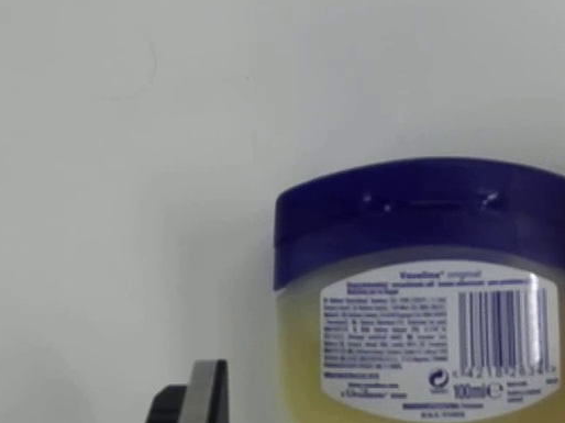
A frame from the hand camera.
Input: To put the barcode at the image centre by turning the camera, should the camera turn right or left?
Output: right
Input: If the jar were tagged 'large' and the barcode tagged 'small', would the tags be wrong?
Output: no
